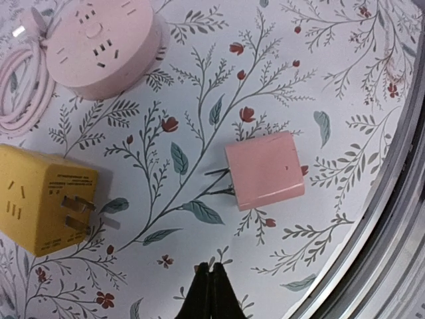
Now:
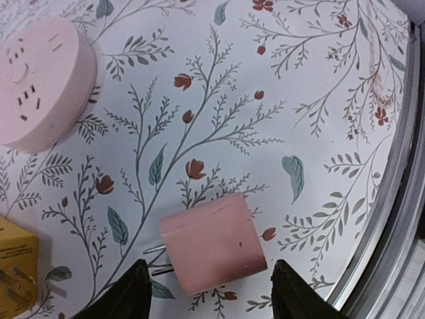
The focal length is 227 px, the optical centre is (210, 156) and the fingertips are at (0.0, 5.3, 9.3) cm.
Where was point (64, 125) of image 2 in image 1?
[134, 76]
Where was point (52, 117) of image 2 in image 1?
[129, 65]
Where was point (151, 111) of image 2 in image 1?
[211, 68]
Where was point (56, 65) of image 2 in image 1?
[132, 25]
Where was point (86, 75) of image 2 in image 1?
[155, 37]
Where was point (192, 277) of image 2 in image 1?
[247, 192]
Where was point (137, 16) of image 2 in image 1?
out of view
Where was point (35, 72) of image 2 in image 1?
[111, 30]
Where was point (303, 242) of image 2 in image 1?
[329, 181]
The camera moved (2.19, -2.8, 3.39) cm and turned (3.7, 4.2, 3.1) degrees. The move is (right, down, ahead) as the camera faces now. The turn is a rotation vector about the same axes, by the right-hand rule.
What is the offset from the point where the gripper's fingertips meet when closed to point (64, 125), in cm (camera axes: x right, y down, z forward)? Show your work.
In image 1: (134, 76)
Lens distortion: too large to triangulate
Depth ≈ 12.3 cm
Right of the camera ≈ -9.3 cm
Down from the camera ≈ -1.9 cm
From the fingertips = (right, down, depth) − fingertips = (-9.3, -1.9, 12.3) − (0.0, 5.3, 9.3) = (-9.3, -7.2, 3.0) cm
Between the fingers? no
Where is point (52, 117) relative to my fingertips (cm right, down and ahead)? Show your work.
In image 1: (129, 65)
Lens distortion: too large to triangulate
Depth ≈ 11.0 cm
Right of the camera ≈ -9.3 cm
Down from the camera ≈ -2.3 cm
From the fingertips = (right, down, depth) − fingertips = (-9.3, -2.3, 11.0) − (0.0, 5.3, 9.3) = (-9.3, -7.6, 1.7) cm
Between the fingers? no
